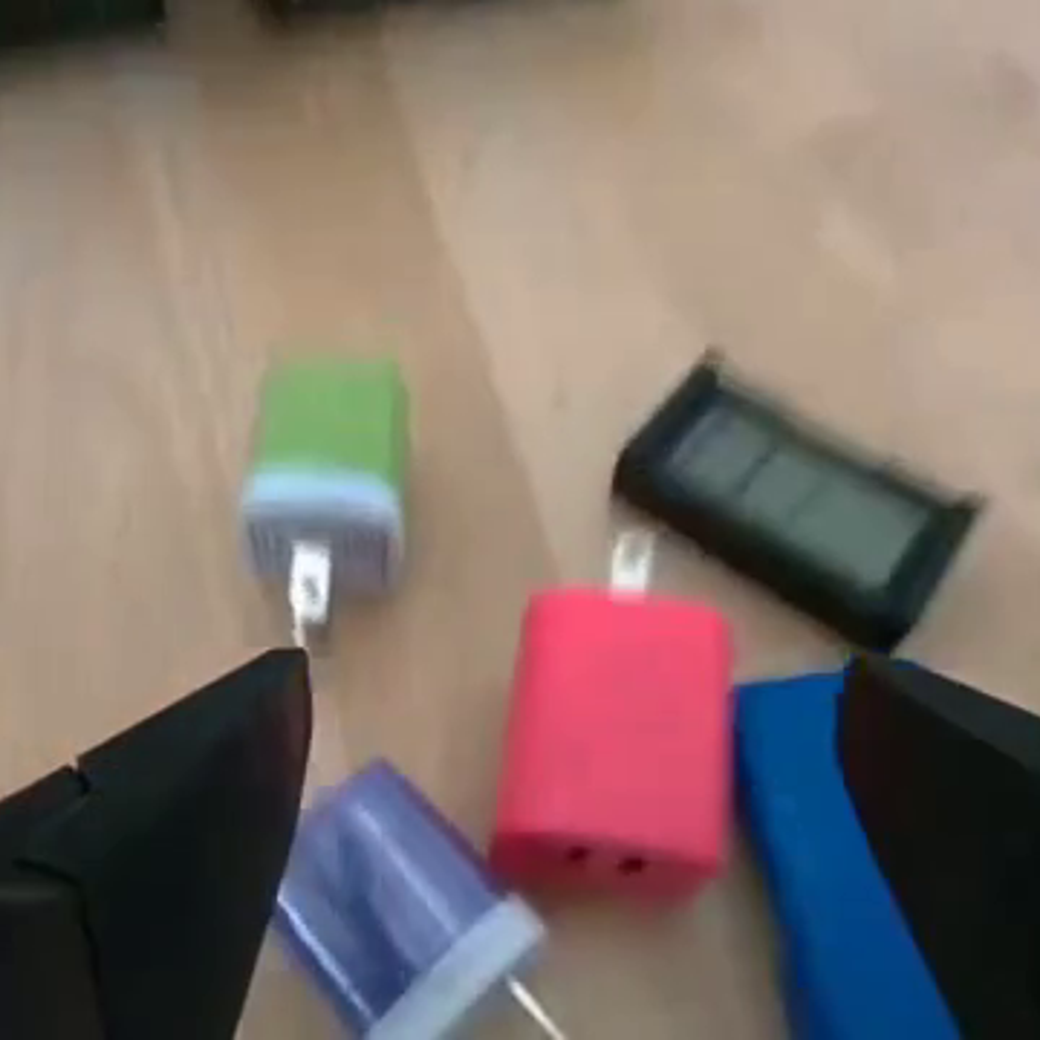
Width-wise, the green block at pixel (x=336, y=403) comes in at 25 millimeters.
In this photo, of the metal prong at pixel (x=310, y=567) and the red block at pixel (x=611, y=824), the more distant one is the metal prong.
